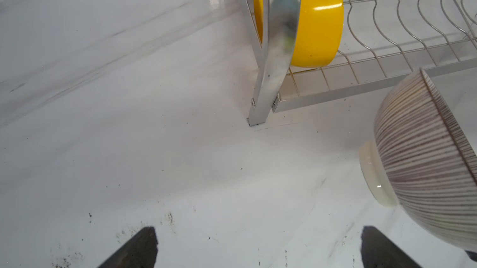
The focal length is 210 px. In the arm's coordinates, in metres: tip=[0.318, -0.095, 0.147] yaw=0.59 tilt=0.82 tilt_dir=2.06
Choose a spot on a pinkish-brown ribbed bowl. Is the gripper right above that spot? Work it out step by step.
Pinkish-brown ribbed bowl: pixel (426, 165)
Going straight down, the gripper lands at: (242, 219)
Offset right in the image ≈ 0.090 m
Offset up in the image ≈ 0.032 m
Image right, in the arm's axes = (cos(yaw), sin(yaw)) = (cos(0.59), sin(0.59)) = (0.831, 0.556)
Image up, in the arm's axes = (-sin(yaw), cos(yaw)) = (-0.556, 0.831)
Move = offset right × image right + offset up × image up = 0.090 × (0.831, 0.556) + 0.032 × (-0.556, 0.831) = (0.057, 0.077) m
Goal = tip + move = (0.318, -0.095) + (0.057, 0.077) = (0.375, -0.018) m
Distance to move = √(0.057² + 0.077²) = 0.096 m
Lined up (within 0.02 m)? 0.096 ≥ 0.02, so no
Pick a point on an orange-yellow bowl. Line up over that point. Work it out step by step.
Orange-yellow bowl: pixel (317, 17)
Going straight down, the gripper lands at: (242, 219)
Offset right in the image ≈ 0.052 m
Offset up in the image ≈ 0.146 m
Image right, in the arm's axes = (cos(yaw), sin(yaw)) = (cos(0.59), sin(0.59)) = (0.831, 0.556)
Image up, in the arm's axes = (-sin(yaw), cos(yaw)) = (-0.556, 0.831)
Move = offset right × image right + offset up × image up = 0.052 × (0.831, 0.556) + 0.146 × (-0.556, 0.831) = (-0.038, 0.150) m
Goal = tip + move = (0.318, -0.095) + (-0.038, 0.150) = (0.280, 0.055) m
Distance to move = √((-0.038)² + 0.150²) = 0.155 m
Lined up before moving (within 0.02 m)? 0.155 ≥ 0.02, so no
